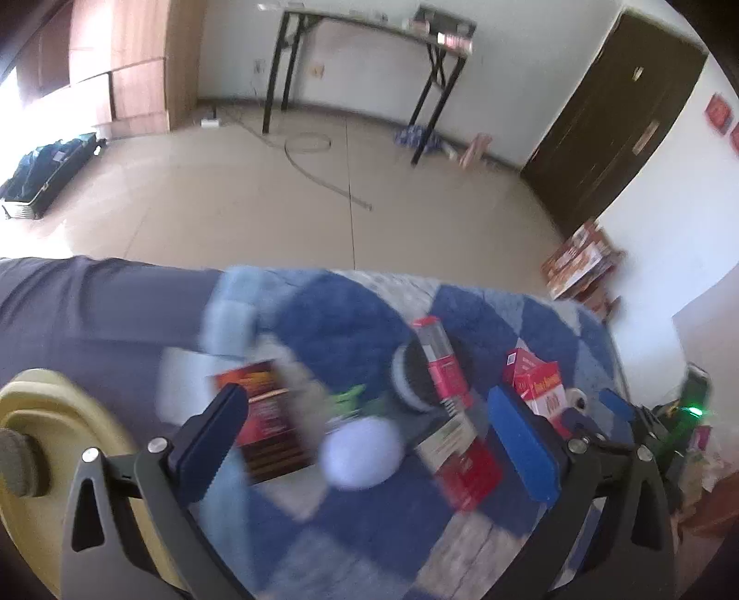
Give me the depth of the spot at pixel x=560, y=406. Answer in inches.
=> Roughly 8.5 in
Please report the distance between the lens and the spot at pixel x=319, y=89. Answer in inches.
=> Roughly 51.2 in
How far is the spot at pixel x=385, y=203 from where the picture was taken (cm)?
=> Roughly 109.6 cm
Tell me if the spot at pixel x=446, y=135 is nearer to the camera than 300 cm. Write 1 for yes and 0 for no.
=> 1
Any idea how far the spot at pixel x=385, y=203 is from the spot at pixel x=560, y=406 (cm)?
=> Roughly 102.5 cm
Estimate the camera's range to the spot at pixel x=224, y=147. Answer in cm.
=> Roughly 102.4 cm
